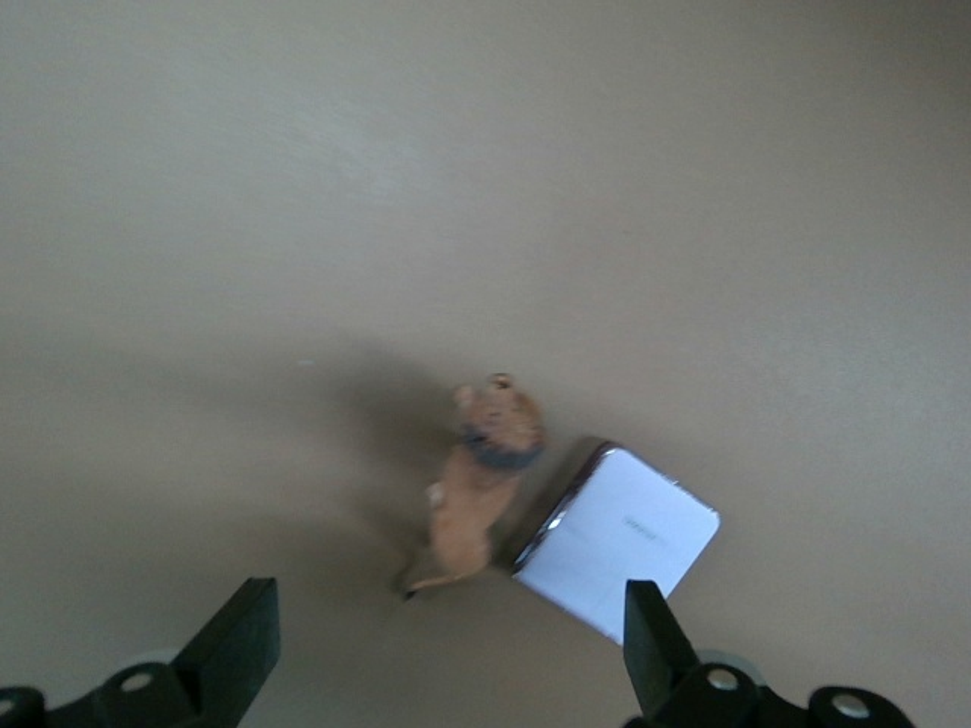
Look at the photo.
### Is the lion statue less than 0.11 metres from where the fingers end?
Yep.

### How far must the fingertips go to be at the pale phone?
About 0.157 metres.

